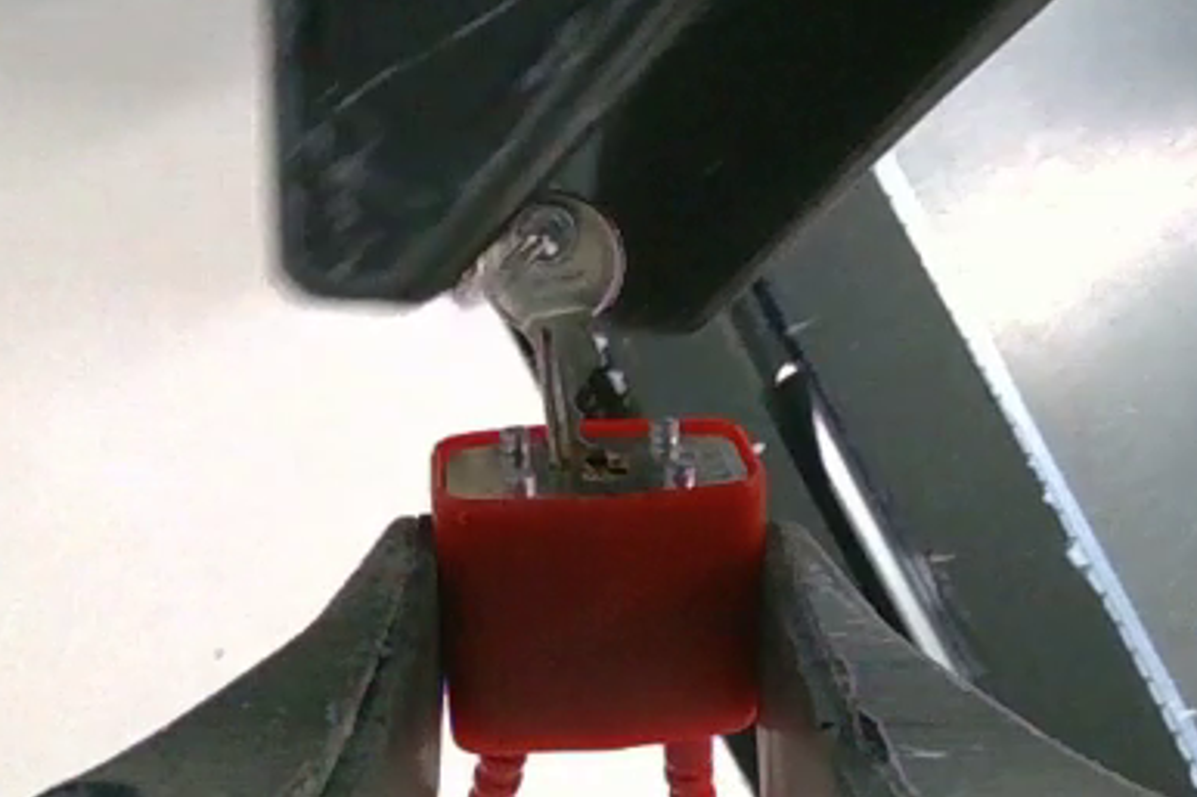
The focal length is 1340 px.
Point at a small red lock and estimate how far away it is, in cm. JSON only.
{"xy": [600, 544], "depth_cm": 13.2}
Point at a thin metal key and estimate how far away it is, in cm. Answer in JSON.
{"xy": [553, 265], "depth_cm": 13.4}
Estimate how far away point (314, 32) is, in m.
0.093
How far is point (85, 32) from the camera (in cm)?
37.8
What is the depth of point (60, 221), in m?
0.366
